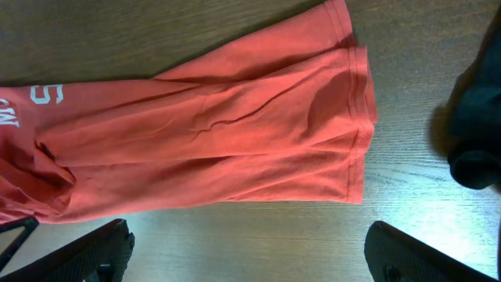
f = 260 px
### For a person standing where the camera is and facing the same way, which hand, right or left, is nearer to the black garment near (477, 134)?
right

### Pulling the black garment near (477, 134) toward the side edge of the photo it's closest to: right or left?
right

